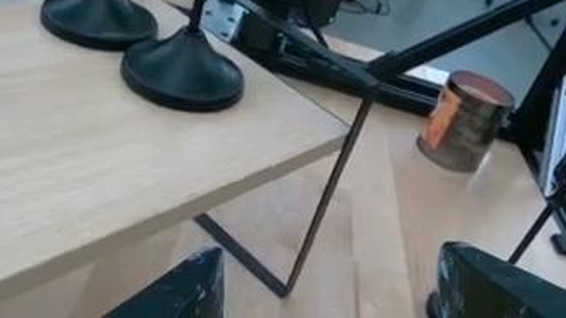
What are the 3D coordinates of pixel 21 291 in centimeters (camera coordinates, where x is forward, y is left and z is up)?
(18.7, 8.9, -4.5)

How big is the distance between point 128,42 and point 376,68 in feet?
1.39

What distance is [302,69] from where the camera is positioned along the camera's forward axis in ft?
2.30

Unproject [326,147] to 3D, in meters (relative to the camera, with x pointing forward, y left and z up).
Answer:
(0.309, -0.024, 0.006)

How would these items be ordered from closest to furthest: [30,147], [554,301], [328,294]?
[554,301] < [30,147] < [328,294]

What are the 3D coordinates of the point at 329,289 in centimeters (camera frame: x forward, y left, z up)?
(42.3, -3.5, -9.9)

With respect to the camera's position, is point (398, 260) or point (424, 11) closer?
point (398, 260)

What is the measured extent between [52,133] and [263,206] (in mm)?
257

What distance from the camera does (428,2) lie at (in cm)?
392.1

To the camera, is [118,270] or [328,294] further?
[328,294]

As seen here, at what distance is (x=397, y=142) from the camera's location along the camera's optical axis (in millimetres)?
644

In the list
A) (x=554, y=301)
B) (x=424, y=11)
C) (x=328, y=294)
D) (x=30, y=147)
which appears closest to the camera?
(x=554, y=301)

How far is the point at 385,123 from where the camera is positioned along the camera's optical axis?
67.8cm

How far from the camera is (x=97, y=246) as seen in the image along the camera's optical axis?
0.21m

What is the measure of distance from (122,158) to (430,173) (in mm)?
431

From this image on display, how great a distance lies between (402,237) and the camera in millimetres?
502

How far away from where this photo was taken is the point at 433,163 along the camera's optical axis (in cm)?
63.1

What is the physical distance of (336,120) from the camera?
1.079 ft

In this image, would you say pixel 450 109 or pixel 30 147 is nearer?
pixel 30 147

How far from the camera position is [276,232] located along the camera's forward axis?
460mm

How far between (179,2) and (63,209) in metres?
0.60

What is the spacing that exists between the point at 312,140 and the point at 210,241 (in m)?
0.16

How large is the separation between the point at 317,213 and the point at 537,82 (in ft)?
1.55
